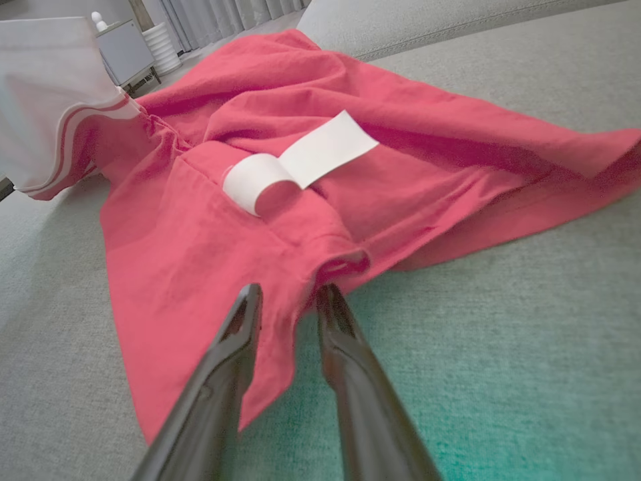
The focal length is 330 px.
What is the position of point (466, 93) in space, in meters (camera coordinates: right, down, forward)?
(0.087, -0.087, 0.213)

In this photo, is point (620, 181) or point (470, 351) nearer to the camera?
point (470, 351)

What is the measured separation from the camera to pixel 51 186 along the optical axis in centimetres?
25.3

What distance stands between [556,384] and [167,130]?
26.1 cm

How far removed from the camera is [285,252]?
0.107 metres

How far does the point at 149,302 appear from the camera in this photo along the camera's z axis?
13.9cm

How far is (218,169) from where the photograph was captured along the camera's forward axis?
0.152m

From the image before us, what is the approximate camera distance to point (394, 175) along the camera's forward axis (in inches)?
5.38

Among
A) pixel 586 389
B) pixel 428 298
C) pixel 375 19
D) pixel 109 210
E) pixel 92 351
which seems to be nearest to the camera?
pixel 586 389

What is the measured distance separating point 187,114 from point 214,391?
0.245m

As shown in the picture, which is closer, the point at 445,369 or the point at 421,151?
the point at 445,369

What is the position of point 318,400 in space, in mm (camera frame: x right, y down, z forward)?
(0, 54, 108)

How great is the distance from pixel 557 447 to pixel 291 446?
7.4 cm

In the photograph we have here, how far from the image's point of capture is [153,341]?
12.5cm

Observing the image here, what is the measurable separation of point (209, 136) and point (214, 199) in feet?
0.248

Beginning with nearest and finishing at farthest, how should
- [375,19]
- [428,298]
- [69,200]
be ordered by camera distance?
1. [428,298]
2. [69,200]
3. [375,19]

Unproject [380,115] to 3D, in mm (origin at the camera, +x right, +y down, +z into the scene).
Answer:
(26, -55, 153)

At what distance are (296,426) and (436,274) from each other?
7.4 cm

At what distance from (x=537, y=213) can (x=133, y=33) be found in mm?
3221

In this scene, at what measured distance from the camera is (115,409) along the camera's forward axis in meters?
0.124

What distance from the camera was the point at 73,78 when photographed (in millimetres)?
213

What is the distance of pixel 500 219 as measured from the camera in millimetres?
134
